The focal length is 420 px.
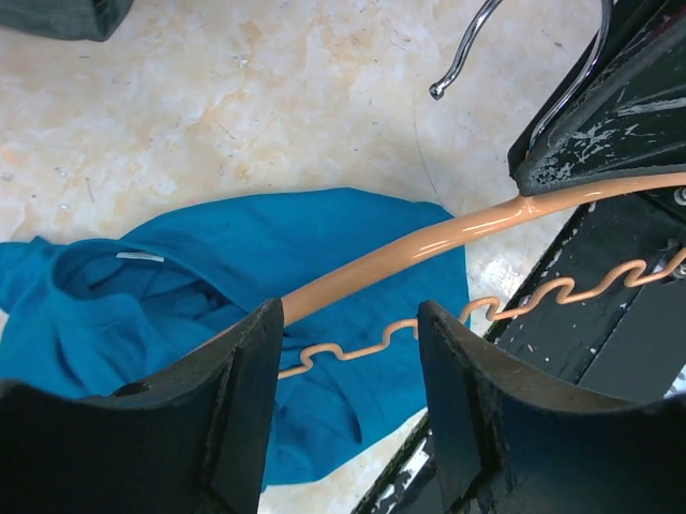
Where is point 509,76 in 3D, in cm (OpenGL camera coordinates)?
(12.4, 14.0, -32.0)

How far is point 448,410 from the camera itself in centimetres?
10.5

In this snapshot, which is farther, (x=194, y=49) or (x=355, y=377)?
(x=194, y=49)

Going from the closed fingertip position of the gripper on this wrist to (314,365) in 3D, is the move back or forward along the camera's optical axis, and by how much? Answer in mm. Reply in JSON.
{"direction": "forward", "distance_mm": 114}

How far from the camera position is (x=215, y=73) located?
0.32m

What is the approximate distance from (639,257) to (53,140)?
17.20 inches

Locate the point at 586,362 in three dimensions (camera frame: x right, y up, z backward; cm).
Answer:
(16.6, -7.3, -28.9)

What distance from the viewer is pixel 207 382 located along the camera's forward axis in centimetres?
7.8

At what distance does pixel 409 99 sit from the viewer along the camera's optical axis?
12.42 inches

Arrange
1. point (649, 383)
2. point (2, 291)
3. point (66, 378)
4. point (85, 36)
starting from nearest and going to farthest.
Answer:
point (66, 378), point (2, 291), point (649, 383), point (85, 36)

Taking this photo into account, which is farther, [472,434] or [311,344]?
[311,344]

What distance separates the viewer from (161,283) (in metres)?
0.28

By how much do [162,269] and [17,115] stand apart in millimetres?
169

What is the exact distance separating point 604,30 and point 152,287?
0.27 meters

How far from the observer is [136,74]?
31.3 centimetres

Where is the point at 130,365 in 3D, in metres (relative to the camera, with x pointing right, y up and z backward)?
(-0.121, -0.060, -0.229)

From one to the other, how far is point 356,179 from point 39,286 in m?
0.21

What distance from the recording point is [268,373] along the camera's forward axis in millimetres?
125

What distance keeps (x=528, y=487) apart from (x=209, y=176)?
290mm

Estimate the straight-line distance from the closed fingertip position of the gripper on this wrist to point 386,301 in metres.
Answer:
0.13

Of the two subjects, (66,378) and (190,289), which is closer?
(66,378)

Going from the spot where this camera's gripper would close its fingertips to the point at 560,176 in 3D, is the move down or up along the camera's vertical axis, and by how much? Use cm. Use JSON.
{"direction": "up", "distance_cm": 4.7}

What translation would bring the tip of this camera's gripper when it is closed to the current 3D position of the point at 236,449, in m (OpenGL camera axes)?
(-0.026, -0.023, 0.057)

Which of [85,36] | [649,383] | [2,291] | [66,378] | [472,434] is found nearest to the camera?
[472,434]

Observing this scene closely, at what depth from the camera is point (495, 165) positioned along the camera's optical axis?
0.31 m

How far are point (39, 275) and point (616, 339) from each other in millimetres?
381

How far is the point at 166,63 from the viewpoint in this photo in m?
0.32
